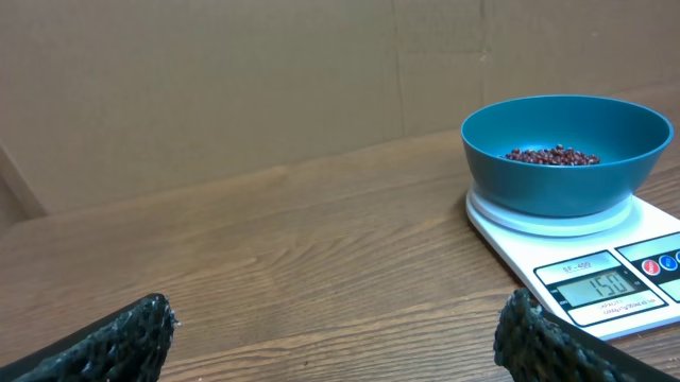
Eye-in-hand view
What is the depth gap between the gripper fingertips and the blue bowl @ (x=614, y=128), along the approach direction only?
Around 26.8 centimetres.
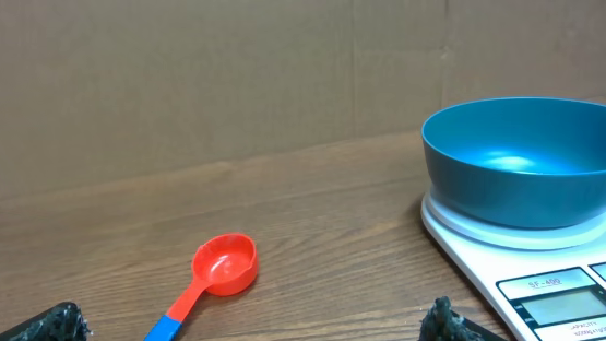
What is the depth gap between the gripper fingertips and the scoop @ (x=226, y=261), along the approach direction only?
Around 21.8 centimetres.
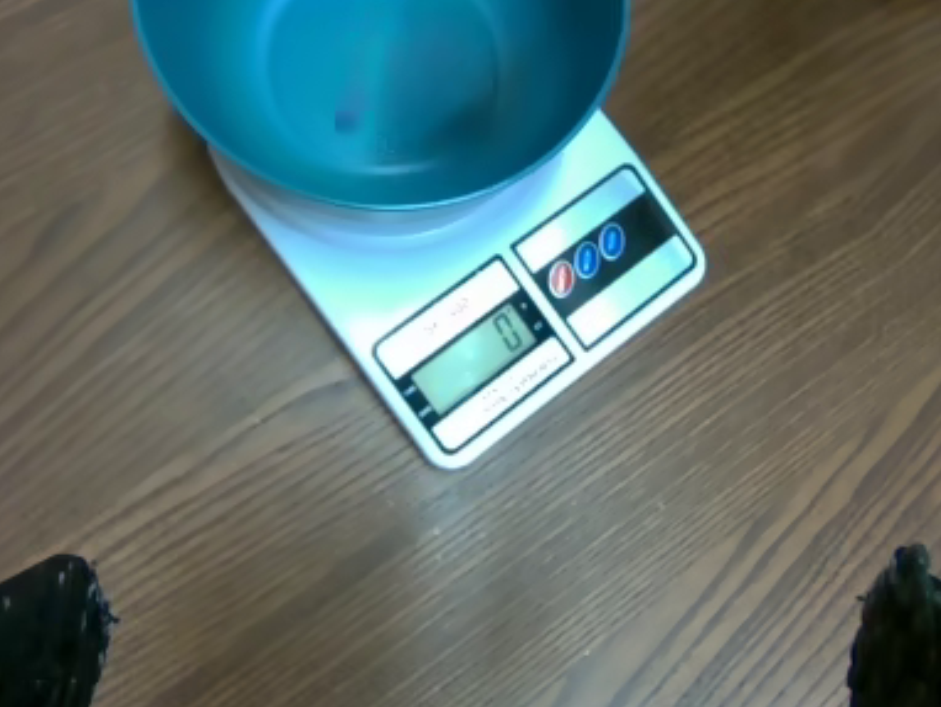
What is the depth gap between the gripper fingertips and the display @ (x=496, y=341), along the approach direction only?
Around 22.3 centimetres.
